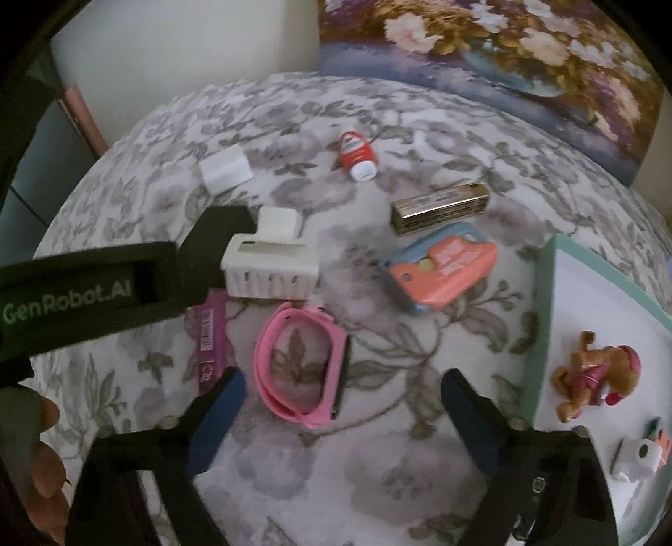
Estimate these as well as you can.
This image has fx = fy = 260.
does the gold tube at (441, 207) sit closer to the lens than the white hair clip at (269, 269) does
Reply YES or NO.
NO.
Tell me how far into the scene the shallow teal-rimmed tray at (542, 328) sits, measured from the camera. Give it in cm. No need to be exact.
12cm.
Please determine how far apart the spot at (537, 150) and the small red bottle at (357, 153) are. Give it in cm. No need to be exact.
25cm.
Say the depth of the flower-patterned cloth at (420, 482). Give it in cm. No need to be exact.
11cm.
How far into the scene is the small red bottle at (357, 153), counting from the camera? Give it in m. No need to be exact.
0.18m.
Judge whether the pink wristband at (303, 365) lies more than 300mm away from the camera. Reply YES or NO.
NO.
